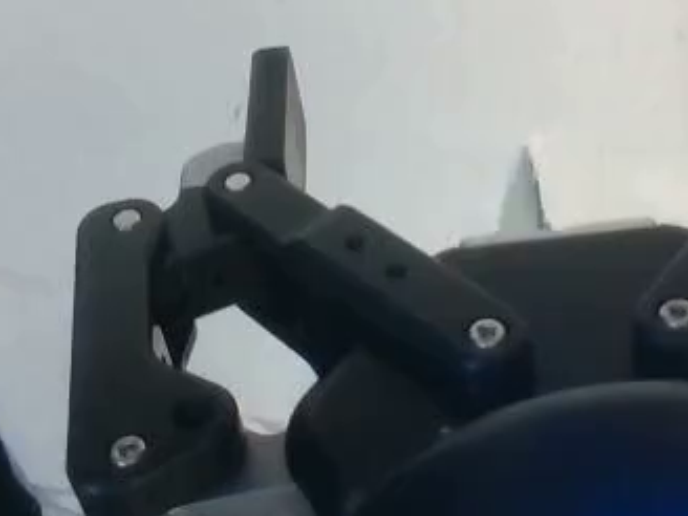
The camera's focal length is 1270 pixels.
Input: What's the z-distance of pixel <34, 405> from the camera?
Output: 85.8 cm
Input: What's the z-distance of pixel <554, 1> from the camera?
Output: 61.2 cm
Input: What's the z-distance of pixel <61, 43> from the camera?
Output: 62.9 cm
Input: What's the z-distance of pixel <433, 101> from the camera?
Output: 66.0 cm
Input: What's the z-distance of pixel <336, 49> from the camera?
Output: 63.3 cm
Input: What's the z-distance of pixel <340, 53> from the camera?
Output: 63.6 cm
